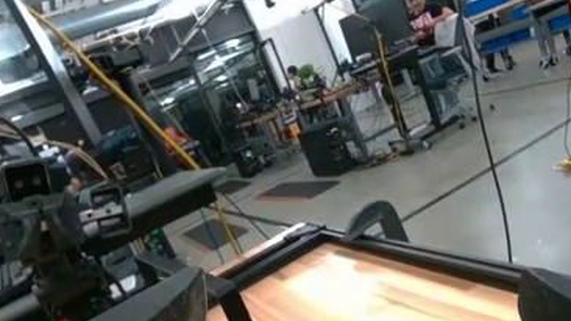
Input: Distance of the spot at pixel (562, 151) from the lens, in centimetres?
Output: 299.9
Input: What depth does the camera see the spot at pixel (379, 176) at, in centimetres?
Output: 403.1
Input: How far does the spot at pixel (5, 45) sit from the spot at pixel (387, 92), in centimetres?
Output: 334.0
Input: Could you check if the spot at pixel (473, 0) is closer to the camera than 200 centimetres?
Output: no
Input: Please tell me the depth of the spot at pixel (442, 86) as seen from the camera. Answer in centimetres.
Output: 443.5
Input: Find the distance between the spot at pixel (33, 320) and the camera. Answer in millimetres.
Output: 966
